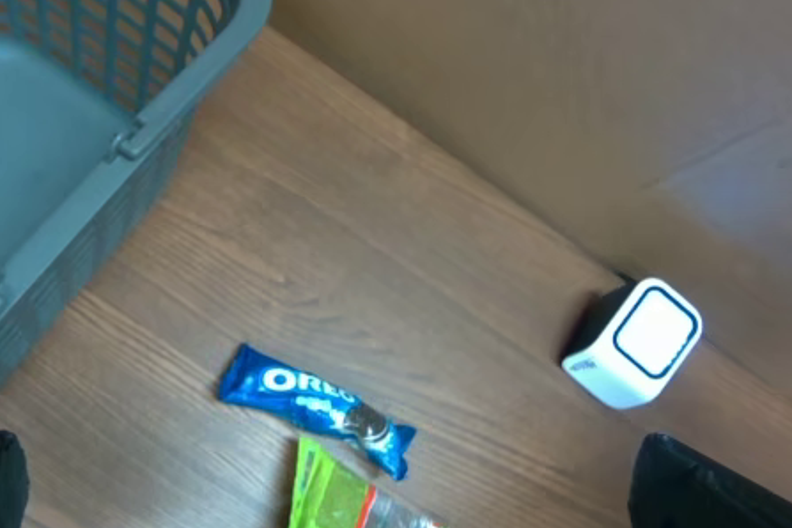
the blue packet seen at (266, 385) offset from gripper (L/R) ... 5.0 cm to the left
